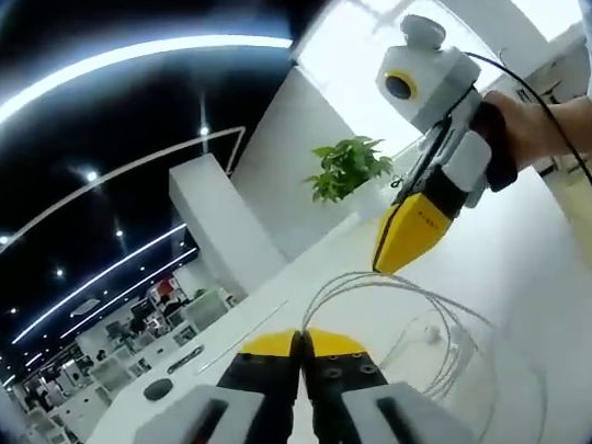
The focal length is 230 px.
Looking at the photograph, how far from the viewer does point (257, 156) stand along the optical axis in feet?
12.012

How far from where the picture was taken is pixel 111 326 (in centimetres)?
365.1

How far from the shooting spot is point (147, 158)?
7.712 ft

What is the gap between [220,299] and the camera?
2.126m

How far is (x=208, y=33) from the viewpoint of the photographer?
144.3 cm

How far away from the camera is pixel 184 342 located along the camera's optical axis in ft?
6.353

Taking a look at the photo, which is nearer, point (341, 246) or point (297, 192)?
point (341, 246)

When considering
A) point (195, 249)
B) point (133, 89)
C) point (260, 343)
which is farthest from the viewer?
point (195, 249)

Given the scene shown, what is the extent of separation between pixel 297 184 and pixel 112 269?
4164mm

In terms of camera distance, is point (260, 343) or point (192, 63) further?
point (192, 63)

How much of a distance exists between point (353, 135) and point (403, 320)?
2571mm

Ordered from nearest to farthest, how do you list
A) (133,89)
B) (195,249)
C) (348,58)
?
(133,89) < (348,58) < (195,249)

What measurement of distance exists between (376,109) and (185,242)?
507.8 cm

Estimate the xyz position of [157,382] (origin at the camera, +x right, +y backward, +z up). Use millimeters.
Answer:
(-334, -384, -383)

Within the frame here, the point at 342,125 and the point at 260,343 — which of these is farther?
the point at 342,125

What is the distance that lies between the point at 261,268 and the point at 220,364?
8.432 ft

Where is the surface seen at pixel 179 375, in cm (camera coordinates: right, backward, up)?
(-29.0, -43.0, -38.0)

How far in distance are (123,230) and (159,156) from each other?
6.245 feet

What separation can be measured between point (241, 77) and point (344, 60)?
126.2cm

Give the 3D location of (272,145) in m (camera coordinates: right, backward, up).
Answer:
(-0.353, -3.338, 1.147)

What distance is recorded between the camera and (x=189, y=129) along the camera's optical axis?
8.821 ft

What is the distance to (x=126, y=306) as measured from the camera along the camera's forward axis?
471.7 centimetres

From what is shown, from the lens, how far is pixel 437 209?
4.69 inches
